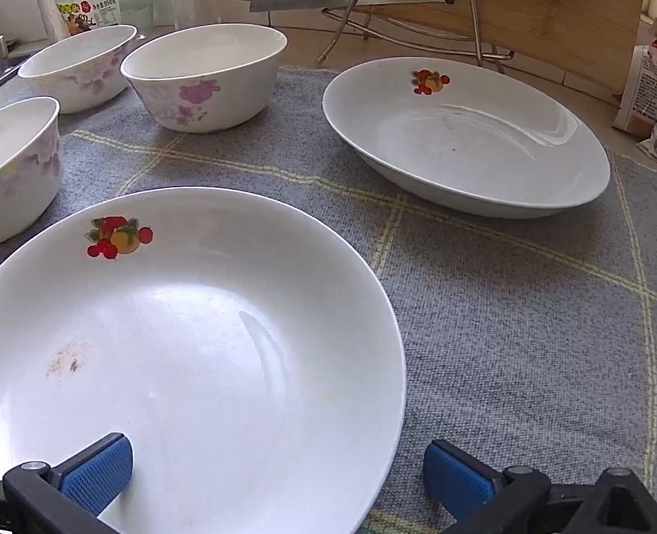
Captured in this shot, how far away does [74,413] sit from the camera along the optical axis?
14.9 centimetres

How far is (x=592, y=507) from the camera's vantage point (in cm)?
6.5

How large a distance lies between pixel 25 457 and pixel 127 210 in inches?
4.67

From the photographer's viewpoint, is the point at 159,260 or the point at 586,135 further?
the point at 586,135

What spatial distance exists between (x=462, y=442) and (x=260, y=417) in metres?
0.076

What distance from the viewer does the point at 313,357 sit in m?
0.163

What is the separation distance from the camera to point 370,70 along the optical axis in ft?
0.990

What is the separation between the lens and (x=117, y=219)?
19.3cm

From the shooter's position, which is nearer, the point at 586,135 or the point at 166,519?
the point at 166,519

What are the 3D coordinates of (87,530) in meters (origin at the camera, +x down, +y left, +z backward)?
(0.042, 0.039, -0.056)

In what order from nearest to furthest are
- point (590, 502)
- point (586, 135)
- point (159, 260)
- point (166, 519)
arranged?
point (590, 502) < point (166, 519) < point (159, 260) < point (586, 135)

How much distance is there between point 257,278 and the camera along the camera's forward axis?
0.612ft

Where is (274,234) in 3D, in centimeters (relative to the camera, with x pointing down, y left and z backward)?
(-1.3, 2.2, -18.6)

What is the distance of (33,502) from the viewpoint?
0.061 meters

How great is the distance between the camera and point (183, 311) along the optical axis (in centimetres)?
18.3

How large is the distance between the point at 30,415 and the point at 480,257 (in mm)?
219

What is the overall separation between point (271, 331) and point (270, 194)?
9.6 centimetres

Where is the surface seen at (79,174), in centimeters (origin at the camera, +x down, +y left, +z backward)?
(-6.6, 16.1, -26.1)

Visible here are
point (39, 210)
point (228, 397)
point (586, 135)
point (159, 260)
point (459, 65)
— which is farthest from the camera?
point (459, 65)

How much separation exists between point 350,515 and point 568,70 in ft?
1.158

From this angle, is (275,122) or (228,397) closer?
(228,397)

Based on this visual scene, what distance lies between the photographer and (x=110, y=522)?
0.121 meters

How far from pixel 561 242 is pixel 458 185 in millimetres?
67
